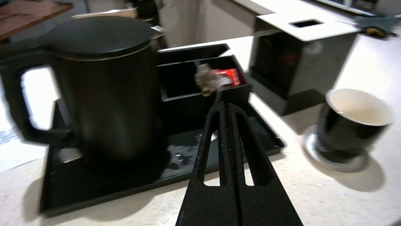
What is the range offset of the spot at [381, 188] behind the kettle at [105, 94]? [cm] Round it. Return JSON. {"value_cm": 8}
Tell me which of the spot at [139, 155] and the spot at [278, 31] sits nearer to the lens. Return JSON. {"value": "spot at [139, 155]"}
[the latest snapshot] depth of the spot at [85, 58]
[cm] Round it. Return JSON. {"value_cm": 24}
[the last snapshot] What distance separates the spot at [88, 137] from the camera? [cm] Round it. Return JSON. {"value_cm": 31}
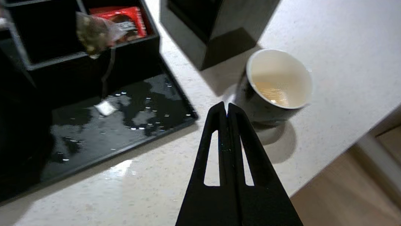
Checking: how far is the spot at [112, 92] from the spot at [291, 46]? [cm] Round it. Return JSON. {"value_cm": 34}
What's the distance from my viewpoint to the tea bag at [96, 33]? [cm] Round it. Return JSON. {"value_cm": 29}
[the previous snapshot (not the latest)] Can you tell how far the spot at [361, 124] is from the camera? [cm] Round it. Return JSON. {"value_cm": 32}
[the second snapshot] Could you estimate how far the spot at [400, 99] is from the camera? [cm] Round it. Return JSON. {"value_cm": 46}
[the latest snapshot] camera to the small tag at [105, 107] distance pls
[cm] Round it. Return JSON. {"value_cm": 33}
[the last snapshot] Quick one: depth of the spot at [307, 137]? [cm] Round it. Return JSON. {"value_cm": 38}
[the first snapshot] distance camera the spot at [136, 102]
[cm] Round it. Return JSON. {"value_cm": 30}
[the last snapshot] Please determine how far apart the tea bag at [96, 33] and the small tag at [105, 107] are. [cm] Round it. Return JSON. {"value_cm": 10}
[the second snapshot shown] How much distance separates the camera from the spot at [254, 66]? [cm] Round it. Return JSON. {"value_cm": 32}
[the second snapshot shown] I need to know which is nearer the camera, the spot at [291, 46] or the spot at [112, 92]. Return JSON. {"value": "spot at [112, 92]"}
